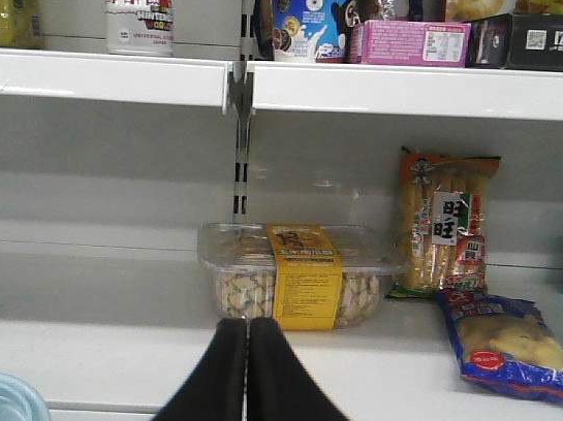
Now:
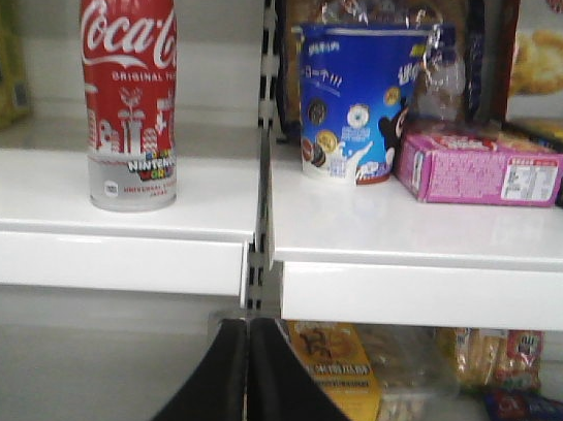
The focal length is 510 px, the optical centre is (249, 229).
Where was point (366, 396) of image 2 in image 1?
[331, 269]
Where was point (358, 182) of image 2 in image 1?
[317, 60]
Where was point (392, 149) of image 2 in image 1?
[343, 34]
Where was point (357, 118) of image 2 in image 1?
[314, 2]
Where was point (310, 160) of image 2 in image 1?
[279, 46]
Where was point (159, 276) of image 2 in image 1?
[159, 90]
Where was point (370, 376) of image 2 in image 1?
[335, 256]
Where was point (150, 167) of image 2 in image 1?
[153, 18]
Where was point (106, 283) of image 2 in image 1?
[119, 95]
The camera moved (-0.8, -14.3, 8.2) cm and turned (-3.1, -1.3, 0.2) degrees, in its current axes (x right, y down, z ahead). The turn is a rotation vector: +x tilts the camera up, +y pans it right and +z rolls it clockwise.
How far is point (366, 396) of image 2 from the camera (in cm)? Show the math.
Same point in image 1: (331, 269)
Lens distortion: small
Without the rotation = (331, 269) rotated by (3.1, 1.3, -0.2) degrees = (343, 241)
Shift in y = 241 - 396 = -155 px
Pixels from centre = 241 - 229 = 12 px
Depth = (focal length · move down - pixels from centre · move ahead) / shift = (510 · (-14.3) - 12 · 8.2) / (-155) = (-7293 - 98.4) / (-155) = -7391.4 / (-155) = 47.7 cm
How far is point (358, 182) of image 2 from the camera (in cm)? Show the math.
Same point in image 1: (317, 60)
Lens distortion: small
Without the rotation = (317, 60) rotated by (3.1, 1.3, -0.2) degrees = (330, 28)
Shift in y = 28 - 182 = -154 px
Pixels from centre = 28 - 229 = -201 px
Depth = (focal length · move down - pixels from centre · move ahead) / shift = (510 · (-14.3) - (-201) · 8.2) / (-154) = (-7293 - (-1648.2)) / (-154) = -5644.8 / (-154) = 36.7 cm
